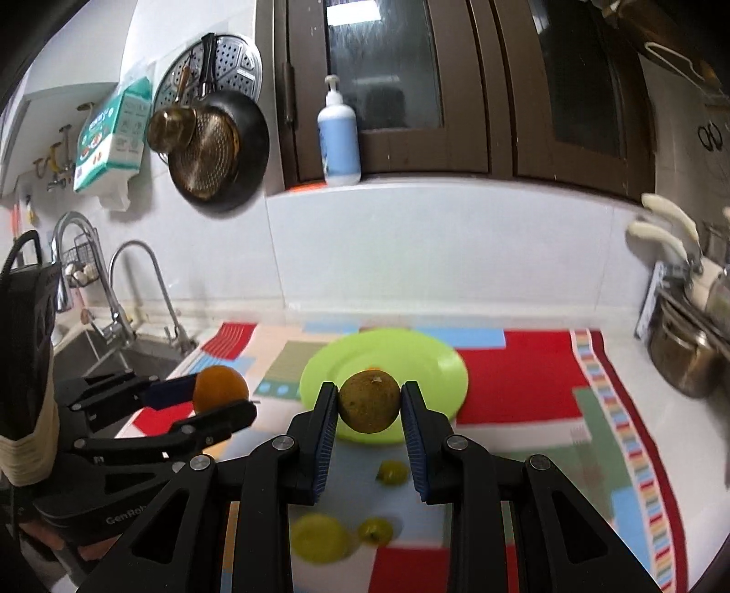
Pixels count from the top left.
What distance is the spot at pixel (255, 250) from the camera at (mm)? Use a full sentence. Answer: The spot at pixel (255, 250) has a depth from the camera of 468 millimeters.
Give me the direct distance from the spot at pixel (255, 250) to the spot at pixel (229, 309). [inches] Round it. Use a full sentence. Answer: The segment joining the spot at pixel (255, 250) and the spot at pixel (229, 309) has a length of 6 inches.
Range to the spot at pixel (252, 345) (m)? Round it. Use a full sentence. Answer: The distance from the camera to the spot at pixel (252, 345) is 0.48 meters.
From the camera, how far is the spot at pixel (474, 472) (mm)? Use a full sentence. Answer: Along the camera's viewing axis, the spot at pixel (474, 472) is 61 millimeters out.
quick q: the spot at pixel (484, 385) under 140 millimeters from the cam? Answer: Nope
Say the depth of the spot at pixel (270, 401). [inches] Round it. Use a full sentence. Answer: The spot at pixel (270, 401) has a depth from the camera of 14 inches.
